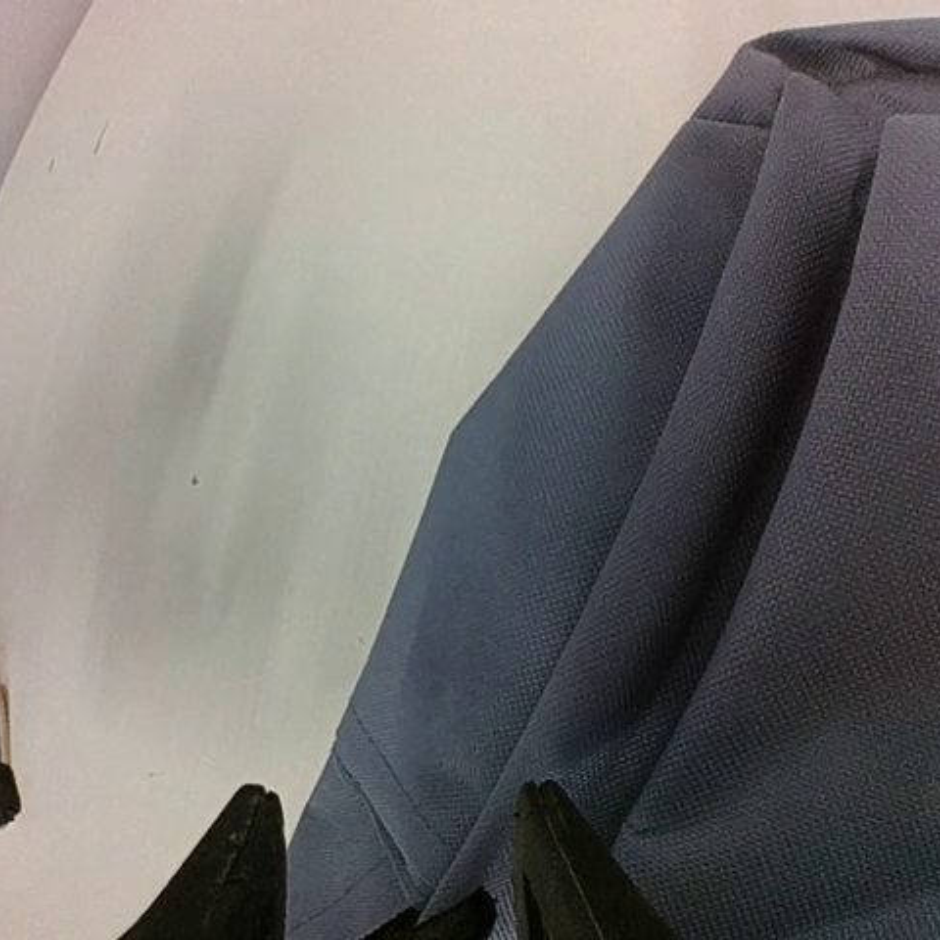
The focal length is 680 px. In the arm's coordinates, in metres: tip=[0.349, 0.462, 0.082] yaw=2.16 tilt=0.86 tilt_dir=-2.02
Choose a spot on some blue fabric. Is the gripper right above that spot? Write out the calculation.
Blue fabric: at (721, 588)
Where the gripper would land: (486, 778)
Gap right in the image ≈ 0.043 m
Gap up in the image ≈ 0.032 m
Image right, in the arm's axes = (cos(yaw), sin(yaw)) = (cos(2.16), sin(2.16)) = (-0.556, 0.831)
Image up, in the arm's axes = (-sin(yaw), cos(yaw)) = (-0.831, -0.556)
Move = gap right × image right + gap up × image up = 0.043 × (-0.556, 0.831) + 0.032 × (-0.831, -0.556) = (-0.050, 0.018) m
New position = tip + move = (0.349, 0.462) + (-0.050, 0.018) = (0.299, 0.480) m
Distance to move = √((-0.050)² + 0.018²) = 0.053 m
Lined up (within 0.02 m)? 0.053 ≥ 0.02, so no
